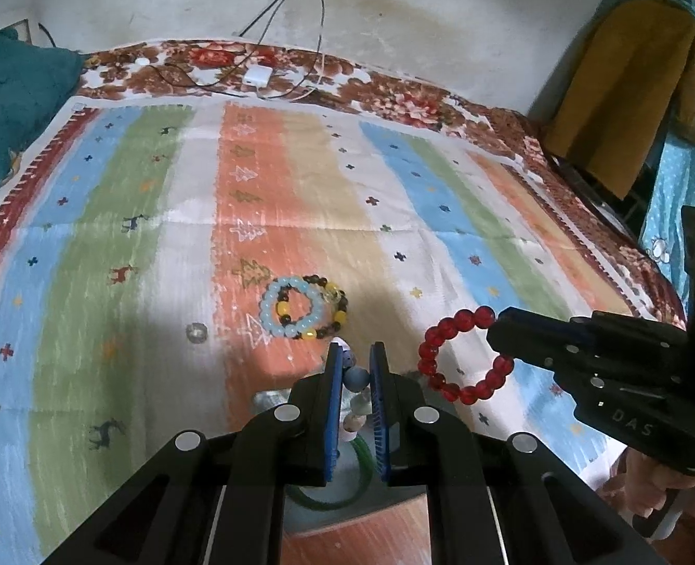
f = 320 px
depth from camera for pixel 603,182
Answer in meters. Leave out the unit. 0.828
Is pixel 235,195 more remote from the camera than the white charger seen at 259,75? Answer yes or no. no
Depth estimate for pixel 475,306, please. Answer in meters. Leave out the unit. 0.392
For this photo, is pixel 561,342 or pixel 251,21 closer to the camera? pixel 561,342
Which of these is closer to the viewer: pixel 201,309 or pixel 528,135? pixel 201,309
